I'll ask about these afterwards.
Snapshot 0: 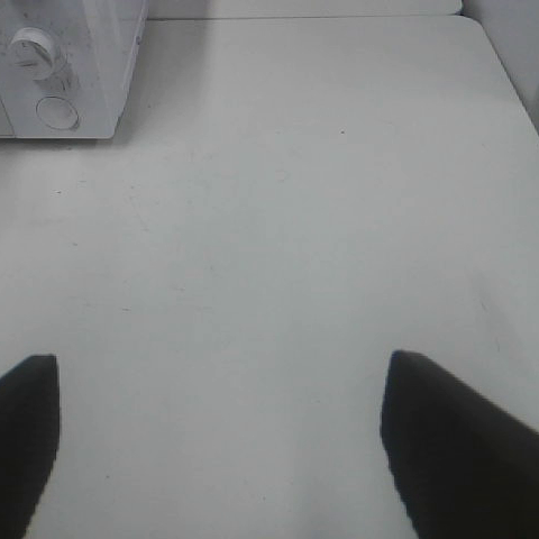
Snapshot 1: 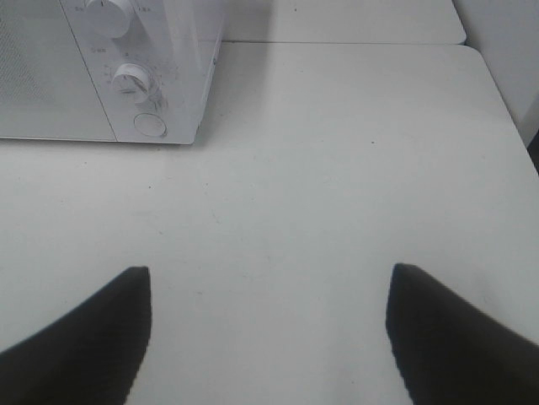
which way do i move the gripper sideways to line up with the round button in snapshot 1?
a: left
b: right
a
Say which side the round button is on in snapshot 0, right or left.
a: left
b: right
a
